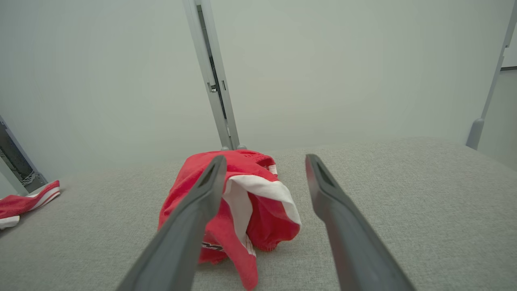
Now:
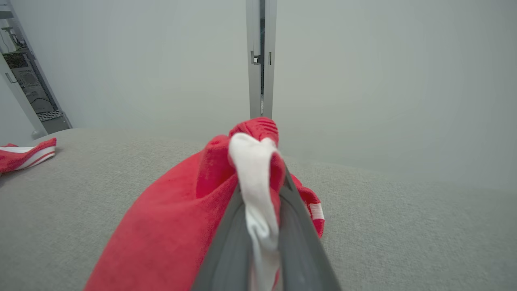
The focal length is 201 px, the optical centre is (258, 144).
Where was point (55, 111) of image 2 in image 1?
[29, 176]
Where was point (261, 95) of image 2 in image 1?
[225, 119]
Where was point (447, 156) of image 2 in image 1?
[376, 129]
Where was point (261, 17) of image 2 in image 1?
[209, 55]
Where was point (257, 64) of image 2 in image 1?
[215, 91]
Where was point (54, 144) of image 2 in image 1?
[58, 184]
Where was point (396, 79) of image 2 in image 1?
[319, 81]
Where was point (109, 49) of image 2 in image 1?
[82, 104]
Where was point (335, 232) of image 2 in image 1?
[283, 180]
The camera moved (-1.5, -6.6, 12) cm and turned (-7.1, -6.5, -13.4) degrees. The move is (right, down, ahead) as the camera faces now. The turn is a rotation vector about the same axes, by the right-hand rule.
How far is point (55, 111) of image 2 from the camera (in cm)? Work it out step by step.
Same point in image 1: (29, 176)
Lens distortion: too large to triangulate
Depth ≈ 93.8 cm
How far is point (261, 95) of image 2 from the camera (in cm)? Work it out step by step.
Same point in image 1: (225, 119)
Lens distortion: small
With the camera's turn undone = (225, 119) rotated by (7.1, 6.5, 13.4) degrees = (257, 89)
Parallax in y = 89 - 95 = -6 px, too small to triangulate
Depth ≈ 63.5 cm
